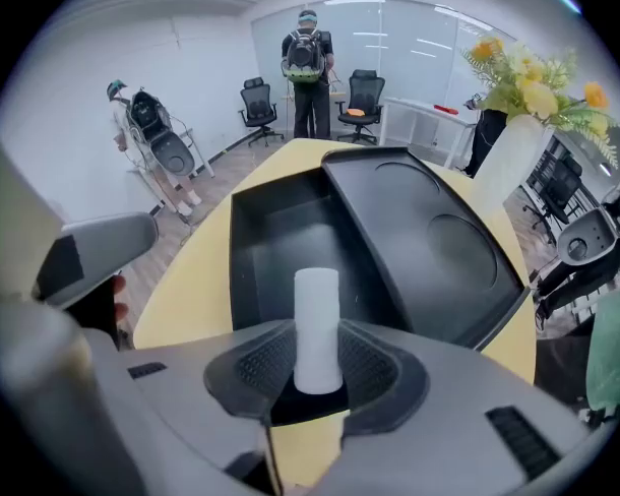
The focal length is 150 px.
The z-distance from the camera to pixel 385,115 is 4.3 feet.
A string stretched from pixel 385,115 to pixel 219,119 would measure 8.2 feet.
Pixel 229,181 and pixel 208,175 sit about 1.9 feet from each other.
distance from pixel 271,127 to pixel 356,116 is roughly 6.3 feet
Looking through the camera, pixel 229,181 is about 5.5 feet away.
